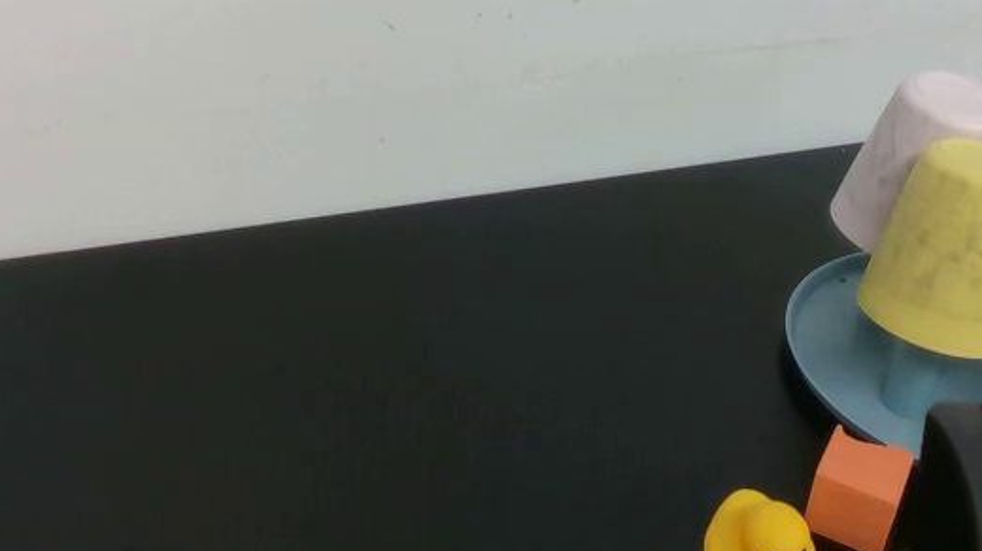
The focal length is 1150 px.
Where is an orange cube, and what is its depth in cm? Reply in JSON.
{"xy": [860, 482], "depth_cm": 49.5}
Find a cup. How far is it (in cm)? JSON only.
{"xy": [931, 108], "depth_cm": 57.6}
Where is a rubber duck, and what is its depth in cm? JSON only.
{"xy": [758, 546], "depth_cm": 46.7}
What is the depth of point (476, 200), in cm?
71.7
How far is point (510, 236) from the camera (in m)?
0.69
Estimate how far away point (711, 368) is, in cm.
60.3
